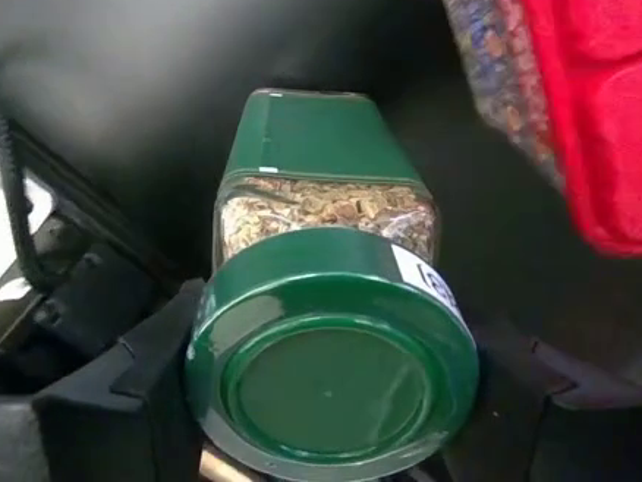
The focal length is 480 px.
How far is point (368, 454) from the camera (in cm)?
7.6
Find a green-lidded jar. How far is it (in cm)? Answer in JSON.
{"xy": [334, 365], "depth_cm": 6.9}
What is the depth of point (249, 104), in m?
0.15
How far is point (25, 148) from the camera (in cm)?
17.9
